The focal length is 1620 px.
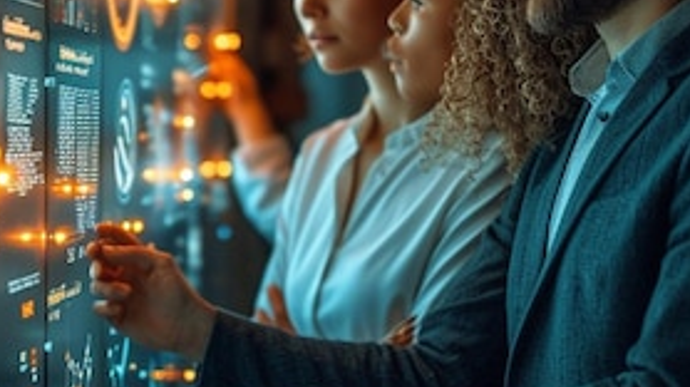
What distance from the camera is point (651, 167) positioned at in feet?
5.81

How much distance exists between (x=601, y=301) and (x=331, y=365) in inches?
20.3

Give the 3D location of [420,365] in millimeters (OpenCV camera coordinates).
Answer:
(101, 234, 2225)

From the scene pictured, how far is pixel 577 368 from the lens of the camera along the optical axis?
1.83 m

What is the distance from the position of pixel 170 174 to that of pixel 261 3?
6.11 feet

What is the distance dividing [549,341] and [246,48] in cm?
227

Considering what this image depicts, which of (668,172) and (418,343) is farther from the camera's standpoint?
(418,343)

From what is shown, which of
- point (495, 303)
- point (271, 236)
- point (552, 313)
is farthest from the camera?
point (271, 236)

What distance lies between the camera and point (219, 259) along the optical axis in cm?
347

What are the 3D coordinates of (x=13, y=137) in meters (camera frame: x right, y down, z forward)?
(-0.33, -0.05, 1.57)

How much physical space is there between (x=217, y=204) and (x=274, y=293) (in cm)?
63

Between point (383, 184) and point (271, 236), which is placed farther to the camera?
point (271, 236)

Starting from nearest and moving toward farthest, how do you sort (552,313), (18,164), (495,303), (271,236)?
(18,164)
(552,313)
(495,303)
(271,236)

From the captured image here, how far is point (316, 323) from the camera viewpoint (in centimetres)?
256

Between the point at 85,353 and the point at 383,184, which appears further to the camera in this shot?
the point at 383,184

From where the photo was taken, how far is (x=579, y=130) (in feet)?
6.75

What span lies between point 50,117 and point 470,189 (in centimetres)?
83

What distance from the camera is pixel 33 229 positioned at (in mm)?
1673

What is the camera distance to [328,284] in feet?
8.29

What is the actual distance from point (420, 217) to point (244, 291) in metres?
1.85

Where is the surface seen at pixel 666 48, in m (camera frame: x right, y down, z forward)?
(0.36, -0.16, 1.86)

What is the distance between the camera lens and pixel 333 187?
2.62 metres

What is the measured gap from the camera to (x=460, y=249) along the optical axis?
2376 millimetres
